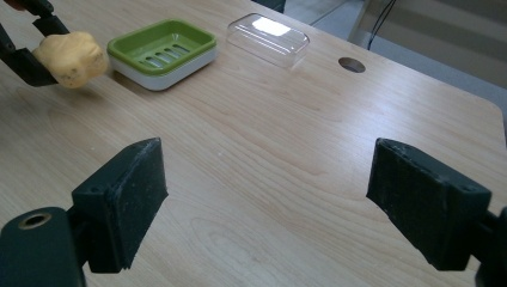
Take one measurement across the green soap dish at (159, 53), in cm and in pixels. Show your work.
True size: about 13.7 cm
Edge pixels: (119, 71), (213, 36)
Size in the image = sqrt((213 - 119)^2 + (71 - 36)^2) = 100 px
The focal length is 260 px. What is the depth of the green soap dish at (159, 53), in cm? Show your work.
Distance from the camera = focal length * true size / size in the image = 260 * 13.7 / 100 = 35.6 cm
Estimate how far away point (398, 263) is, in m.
0.23
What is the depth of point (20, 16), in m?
0.40
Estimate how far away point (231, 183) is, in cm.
25.7
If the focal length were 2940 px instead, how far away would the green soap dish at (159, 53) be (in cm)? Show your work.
Distance from the camera = focal length * true size / size in the image = 2940 * 13.7 / 100 = 402.8 cm
